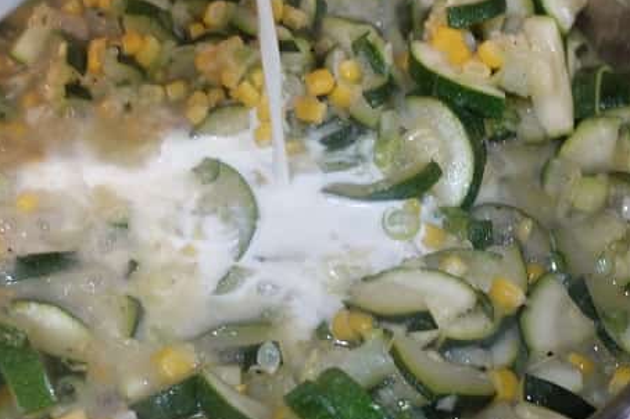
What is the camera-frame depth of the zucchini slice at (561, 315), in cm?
35.1
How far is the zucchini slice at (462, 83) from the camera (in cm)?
39.3
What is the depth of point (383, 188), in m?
0.38
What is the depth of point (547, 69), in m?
0.40
